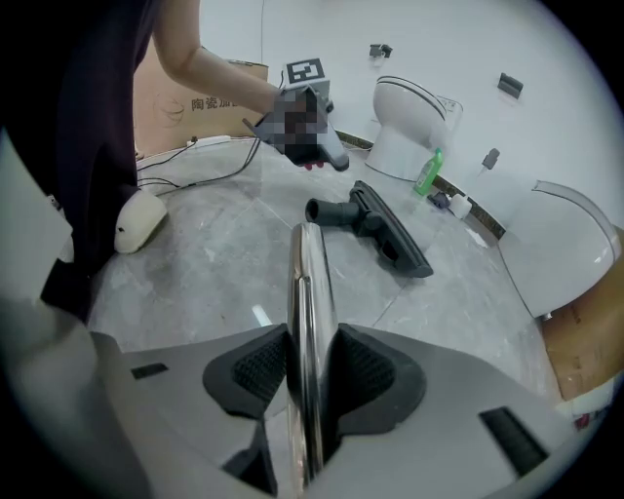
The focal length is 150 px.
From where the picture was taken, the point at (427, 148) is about 64.2 cm away.
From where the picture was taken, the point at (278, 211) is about 26.6 cm away.
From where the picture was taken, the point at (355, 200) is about 25.5 cm away.
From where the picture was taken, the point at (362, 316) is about 15.9 cm away.
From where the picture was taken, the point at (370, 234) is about 25.8 cm away.
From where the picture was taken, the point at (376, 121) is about 108.6 cm away.
